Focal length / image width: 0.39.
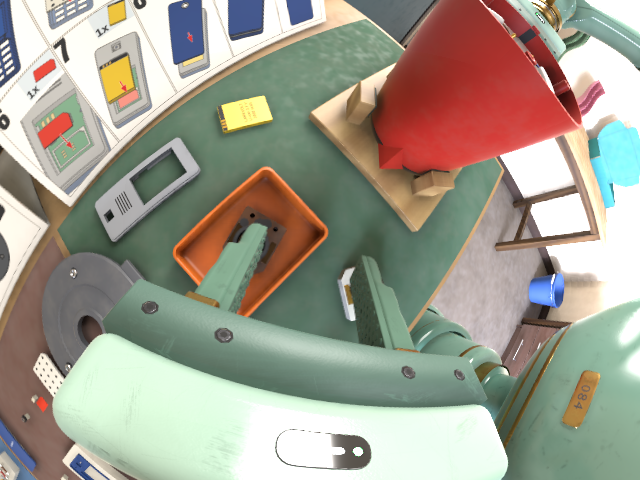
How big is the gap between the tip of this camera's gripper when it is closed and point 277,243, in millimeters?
74

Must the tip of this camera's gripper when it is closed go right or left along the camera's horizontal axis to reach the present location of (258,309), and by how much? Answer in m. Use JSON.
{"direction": "left", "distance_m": 0.051}

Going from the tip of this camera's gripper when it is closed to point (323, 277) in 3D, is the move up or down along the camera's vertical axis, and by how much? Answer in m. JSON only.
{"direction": "down", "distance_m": 0.028}

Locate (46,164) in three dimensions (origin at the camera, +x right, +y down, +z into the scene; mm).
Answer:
(-258, -71, 127)

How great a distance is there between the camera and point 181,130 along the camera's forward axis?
8.51 inches

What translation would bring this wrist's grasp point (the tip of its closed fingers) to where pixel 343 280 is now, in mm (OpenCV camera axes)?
(28, 30, 84)

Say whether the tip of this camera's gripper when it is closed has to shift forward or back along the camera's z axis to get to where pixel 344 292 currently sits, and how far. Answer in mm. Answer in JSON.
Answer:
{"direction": "forward", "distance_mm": 83}

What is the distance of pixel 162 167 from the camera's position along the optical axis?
0.208 metres

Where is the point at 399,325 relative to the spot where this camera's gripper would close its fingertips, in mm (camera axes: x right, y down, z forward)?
(40, 28, -53)

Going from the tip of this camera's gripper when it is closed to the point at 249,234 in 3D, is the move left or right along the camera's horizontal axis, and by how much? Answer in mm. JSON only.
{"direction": "left", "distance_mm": 31}

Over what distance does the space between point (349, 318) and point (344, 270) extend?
48 millimetres

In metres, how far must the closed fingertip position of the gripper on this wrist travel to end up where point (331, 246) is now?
0.098

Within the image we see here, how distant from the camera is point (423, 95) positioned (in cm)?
16.3

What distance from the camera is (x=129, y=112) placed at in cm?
17.8

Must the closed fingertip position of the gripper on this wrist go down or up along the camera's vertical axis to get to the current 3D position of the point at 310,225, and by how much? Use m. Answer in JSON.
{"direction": "up", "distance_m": 0.023}

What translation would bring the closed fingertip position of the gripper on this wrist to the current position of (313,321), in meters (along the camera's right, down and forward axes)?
(0.000, 0.070, 0.083)

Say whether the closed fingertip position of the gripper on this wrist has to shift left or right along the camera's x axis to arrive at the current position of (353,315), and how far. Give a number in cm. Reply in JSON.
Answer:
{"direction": "right", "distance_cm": 3.8}

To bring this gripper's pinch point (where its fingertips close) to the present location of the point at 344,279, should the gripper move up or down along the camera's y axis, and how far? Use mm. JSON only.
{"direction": "down", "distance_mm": 29}
